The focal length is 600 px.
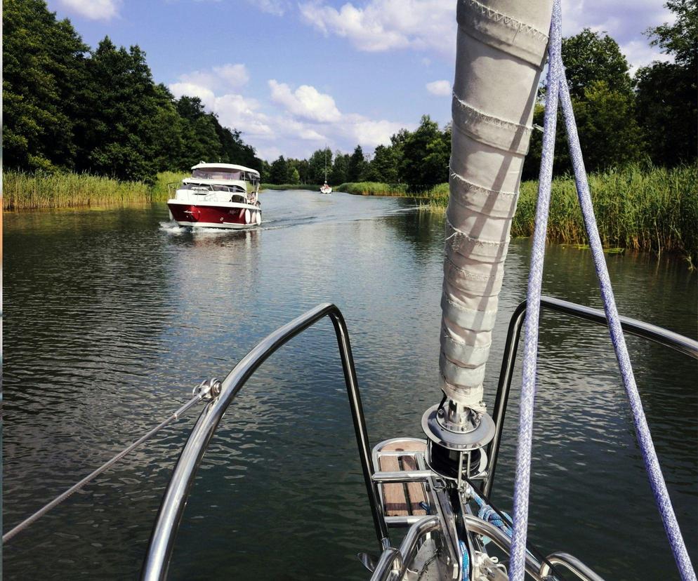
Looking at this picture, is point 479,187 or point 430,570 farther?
point 430,570

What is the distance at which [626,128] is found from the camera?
4175 centimetres

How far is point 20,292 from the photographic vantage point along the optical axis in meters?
9.59

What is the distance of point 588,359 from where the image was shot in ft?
22.7

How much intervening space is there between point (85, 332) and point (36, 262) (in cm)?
605

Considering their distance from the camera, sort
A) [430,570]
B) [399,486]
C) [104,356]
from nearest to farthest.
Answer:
[430,570], [399,486], [104,356]

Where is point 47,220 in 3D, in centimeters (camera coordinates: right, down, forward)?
(-1066, -247, 2120)

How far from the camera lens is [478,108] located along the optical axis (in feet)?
4.51

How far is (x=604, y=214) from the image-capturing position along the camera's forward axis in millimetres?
15234

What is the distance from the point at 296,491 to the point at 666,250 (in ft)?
43.6

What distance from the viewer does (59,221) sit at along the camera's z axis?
2122 centimetres

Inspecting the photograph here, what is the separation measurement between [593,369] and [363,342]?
8.55 ft

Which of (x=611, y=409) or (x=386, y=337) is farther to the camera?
(x=386, y=337)

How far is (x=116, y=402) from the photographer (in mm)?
5320

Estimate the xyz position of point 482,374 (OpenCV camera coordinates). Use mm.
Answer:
(377, 237, 1691)

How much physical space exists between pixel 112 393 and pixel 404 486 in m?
3.83

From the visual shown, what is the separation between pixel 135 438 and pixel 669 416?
4598 mm

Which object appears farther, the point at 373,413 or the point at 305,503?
the point at 373,413

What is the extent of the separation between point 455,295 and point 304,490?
2.84 m

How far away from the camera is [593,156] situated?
142 feet

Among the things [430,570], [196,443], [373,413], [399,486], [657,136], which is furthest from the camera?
[657,136]

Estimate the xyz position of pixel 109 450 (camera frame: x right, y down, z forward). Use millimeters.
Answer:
(-1776, 1192, 4453)

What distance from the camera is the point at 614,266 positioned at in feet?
43.9
